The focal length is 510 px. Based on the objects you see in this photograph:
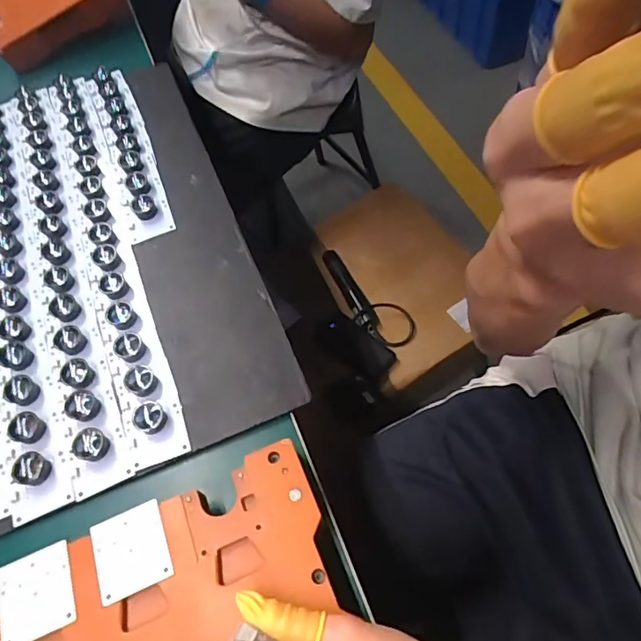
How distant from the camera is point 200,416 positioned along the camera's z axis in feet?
1.27

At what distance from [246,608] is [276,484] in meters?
0.08

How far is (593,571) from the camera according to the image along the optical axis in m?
0.46

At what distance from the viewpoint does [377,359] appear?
0.97 metres

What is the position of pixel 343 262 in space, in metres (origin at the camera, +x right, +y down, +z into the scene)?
(0.050, -0.124, 1.088)

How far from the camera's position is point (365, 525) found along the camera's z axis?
478 millimetres

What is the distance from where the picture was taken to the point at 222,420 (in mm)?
384

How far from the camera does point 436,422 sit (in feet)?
1.65

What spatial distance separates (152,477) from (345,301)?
0.71 meters

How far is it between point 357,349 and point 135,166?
1.881 ft

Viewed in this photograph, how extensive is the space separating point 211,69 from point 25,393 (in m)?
0.60

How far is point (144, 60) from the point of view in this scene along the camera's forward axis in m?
0.66

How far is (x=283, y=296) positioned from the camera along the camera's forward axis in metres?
1.01

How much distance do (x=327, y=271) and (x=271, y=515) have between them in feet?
2.60

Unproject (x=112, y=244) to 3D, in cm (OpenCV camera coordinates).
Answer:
(-19.0, -7.0, 46.1)

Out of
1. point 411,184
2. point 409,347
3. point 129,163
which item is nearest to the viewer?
point 129,163

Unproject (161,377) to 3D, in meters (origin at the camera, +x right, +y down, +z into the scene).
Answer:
(-0.126, 0.045, 0.403)

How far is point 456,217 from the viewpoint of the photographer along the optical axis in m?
1.76

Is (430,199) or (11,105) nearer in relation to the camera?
(11,105)

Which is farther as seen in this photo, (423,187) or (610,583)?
(423,187)

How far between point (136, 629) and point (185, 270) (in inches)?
10.90

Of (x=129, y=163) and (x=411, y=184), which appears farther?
(x=411, y=184)

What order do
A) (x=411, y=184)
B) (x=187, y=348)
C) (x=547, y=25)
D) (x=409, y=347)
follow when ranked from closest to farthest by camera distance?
(x=187, y=348) → (x=409, y=347) → (x=547, y=25) → (x=411, y=184)
